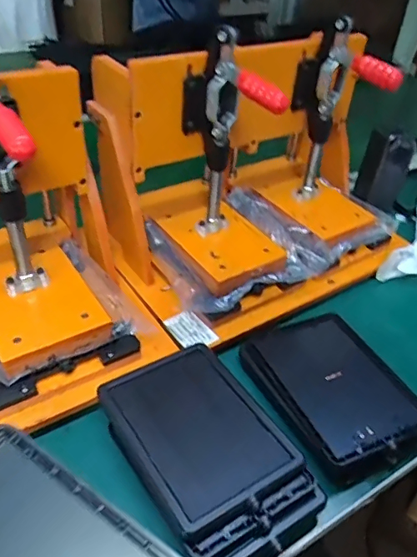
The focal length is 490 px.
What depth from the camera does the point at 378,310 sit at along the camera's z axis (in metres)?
0.600

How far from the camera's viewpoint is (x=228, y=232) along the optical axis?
23.29 inches

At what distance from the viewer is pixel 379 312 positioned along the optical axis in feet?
1.957

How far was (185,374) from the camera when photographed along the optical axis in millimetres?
469

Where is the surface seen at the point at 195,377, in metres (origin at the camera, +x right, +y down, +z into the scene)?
(-0.012, 0.094, 0.466)

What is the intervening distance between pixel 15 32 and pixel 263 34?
36.71 inches

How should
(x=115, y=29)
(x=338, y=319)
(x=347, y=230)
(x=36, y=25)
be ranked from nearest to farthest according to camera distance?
1. (x=338, y=319)
2. (x=347, y=230)
3. (x=36, y=25)
4. (x=115, y=29)

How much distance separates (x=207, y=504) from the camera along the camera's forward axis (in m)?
0.366

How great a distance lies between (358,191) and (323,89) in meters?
0.268

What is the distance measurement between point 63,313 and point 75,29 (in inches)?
75.17

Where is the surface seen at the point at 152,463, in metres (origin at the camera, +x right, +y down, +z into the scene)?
(-0.045, 0.148, 0.394)

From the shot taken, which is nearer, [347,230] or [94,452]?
[94,452]

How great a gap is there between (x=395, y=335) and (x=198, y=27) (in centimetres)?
130.6

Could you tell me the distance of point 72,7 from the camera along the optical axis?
1.983 meters

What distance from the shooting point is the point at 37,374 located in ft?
1.469

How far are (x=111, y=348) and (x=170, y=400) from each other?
0.081 m

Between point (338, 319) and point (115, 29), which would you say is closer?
point (338, 319)

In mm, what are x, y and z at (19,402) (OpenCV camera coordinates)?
(-166, 108, 434)

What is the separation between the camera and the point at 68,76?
1.439 feet

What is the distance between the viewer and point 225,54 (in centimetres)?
47.5

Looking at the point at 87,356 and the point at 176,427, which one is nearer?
the point at 176,427

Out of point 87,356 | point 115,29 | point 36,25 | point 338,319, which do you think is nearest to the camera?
point 87,356

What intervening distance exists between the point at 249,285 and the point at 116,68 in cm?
25.8
